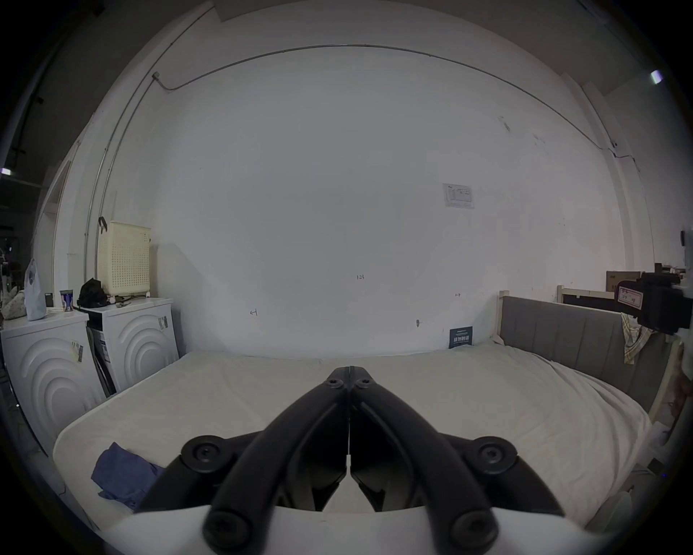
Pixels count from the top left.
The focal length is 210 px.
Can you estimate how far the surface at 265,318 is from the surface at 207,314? ~0.437 m
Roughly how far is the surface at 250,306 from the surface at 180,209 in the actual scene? ~0.933 m
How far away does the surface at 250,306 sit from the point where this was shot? ~1.152 m
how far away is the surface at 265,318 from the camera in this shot ~1.153 m
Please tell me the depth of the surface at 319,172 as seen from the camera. ~1.144 m
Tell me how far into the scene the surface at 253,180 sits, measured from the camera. ~1.138 m
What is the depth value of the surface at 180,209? ~1.135 m
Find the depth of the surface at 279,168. ~1.139 m
